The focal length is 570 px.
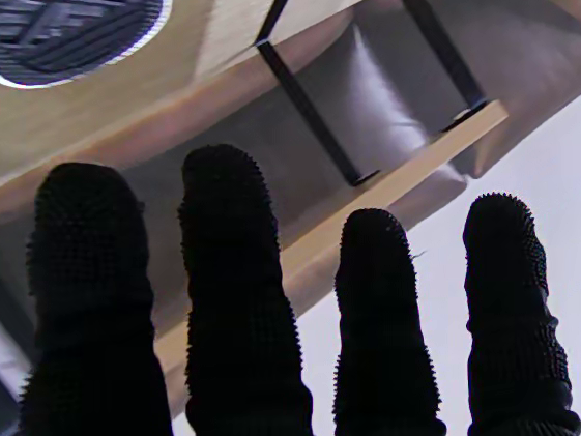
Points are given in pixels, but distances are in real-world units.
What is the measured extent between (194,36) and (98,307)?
0.334m

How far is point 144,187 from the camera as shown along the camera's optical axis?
495 mm

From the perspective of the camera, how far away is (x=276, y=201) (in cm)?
52.1

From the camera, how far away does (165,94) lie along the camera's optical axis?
1.527 feet

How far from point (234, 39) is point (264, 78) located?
82 millimetres

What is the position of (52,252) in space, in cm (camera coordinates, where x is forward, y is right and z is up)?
(9.6, -3.7, -0.5)

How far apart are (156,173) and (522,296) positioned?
0.425 m

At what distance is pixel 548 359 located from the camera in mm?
101

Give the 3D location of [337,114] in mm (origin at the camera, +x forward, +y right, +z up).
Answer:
(549, 47, 101)

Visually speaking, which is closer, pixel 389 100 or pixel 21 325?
pixel 21 325

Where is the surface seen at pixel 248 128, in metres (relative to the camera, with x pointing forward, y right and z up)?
(0.525, -0.036, 0.082)

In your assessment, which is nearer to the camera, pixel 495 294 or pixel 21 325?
pixel 495 294

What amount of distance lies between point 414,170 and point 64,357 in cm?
25.3

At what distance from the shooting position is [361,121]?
554 millimetres

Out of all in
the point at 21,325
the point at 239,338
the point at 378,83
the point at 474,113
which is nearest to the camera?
the point at 239,338

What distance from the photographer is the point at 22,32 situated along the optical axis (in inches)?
6.47

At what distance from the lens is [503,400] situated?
0.099m

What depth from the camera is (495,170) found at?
1.922 feet

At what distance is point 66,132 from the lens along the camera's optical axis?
41.9 centimetres

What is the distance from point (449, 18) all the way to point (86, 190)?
59.2cm

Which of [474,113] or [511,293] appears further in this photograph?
[474,113]

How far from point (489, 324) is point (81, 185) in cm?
7.8

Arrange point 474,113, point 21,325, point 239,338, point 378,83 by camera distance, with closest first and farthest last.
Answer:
point 239,338, point 474,113, point 21,325, point 378,83
